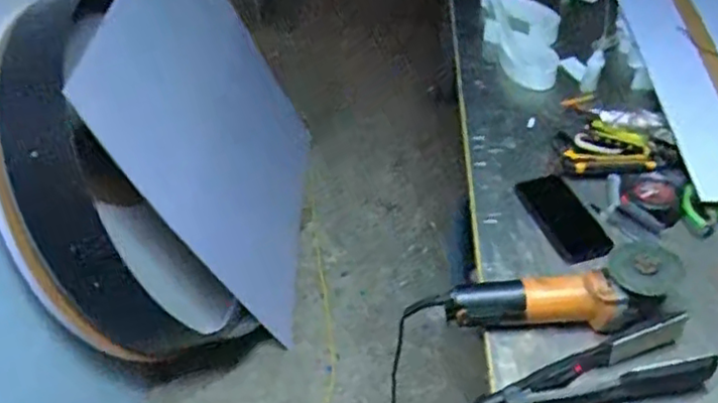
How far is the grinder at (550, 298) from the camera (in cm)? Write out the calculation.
Opposite edges: (447, 319), (680, 261)
Physical span across the line of sight ~ 30.6 cm
Apparent span = sqrt((680 - 447)**2 + (319 - 261)**2) = 240 px
Focal length ~ 640 px
Distance = focal length * physical span / apparent span = 640 * 30.6 / 240 = 81.6 cm
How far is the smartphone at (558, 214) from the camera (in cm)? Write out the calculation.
Opposite edges: (533, 179), (593, 258)
Physical span across the line of sight ~ 15.6 cm
Apparent span = sqrt((593 - 533)**2 + (258 - 179)**2) = 99 px
Distance = focal length * physical span / apparent span = 640 * 15.6 / 99 = 100.8 cm
